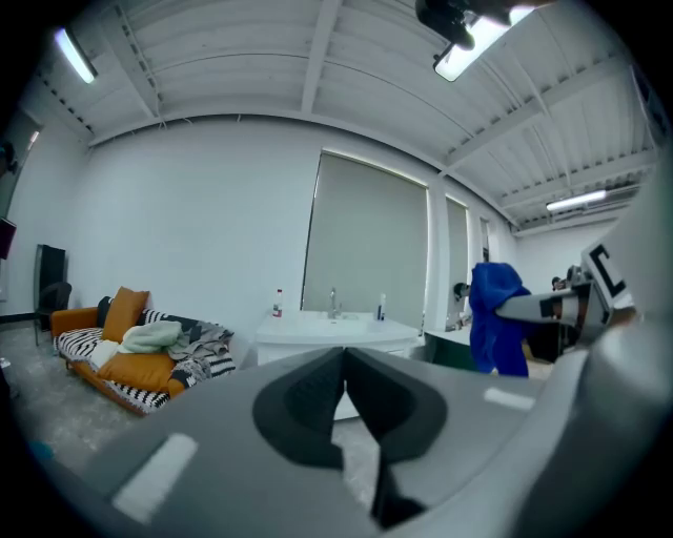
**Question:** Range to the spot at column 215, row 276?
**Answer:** It's about 1081 millimetres away.

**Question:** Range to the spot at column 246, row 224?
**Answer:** It's about 1189 millimetres away.

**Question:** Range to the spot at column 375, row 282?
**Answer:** It's about 1654 millimetres away.

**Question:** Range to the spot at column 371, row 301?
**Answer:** It's about 1629 millimetres away.

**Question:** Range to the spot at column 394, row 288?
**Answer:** It's about 1720 millimetres away.

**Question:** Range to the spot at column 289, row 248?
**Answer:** It's about 1285 millimetres away.

